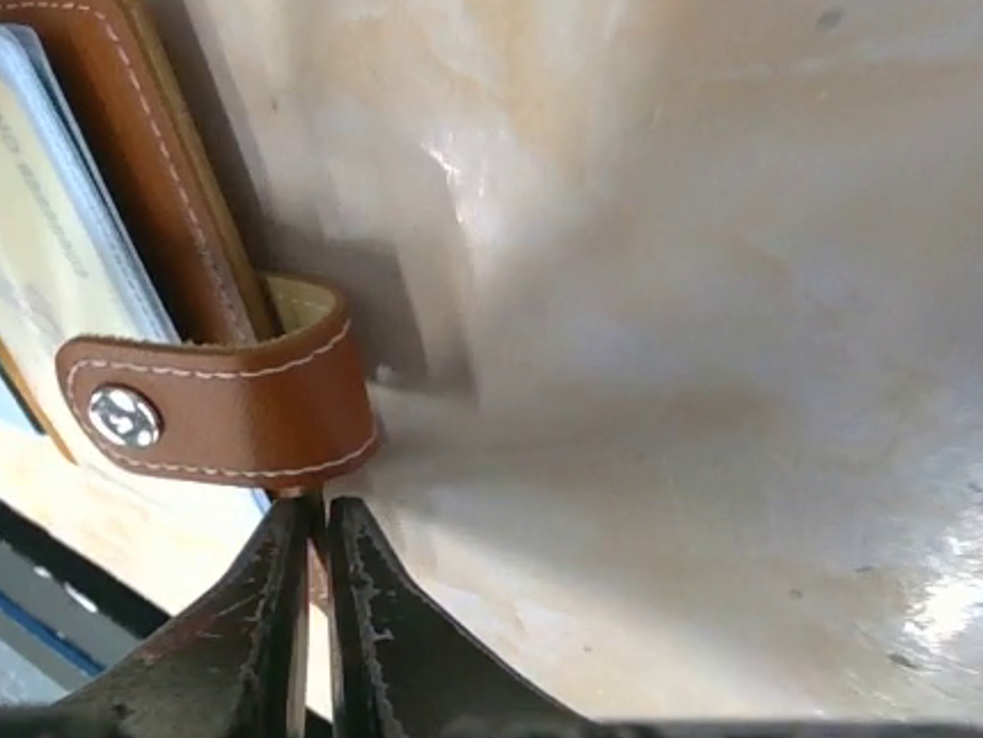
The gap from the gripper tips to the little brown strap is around 37 millimetres.
